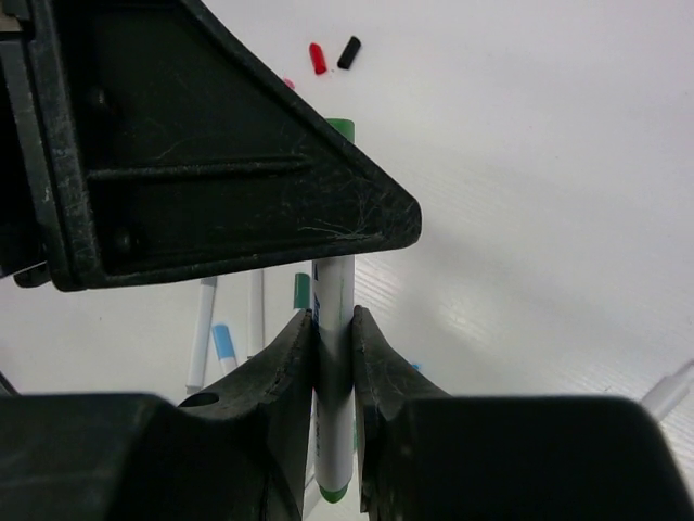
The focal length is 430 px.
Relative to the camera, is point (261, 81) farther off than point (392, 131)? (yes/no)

No.

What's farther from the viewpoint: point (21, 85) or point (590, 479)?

Point (21, 85).

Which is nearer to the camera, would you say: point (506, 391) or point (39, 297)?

Point (506, 391).

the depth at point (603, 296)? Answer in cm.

28.0 cm.

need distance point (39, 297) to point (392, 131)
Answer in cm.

40.4 cm.

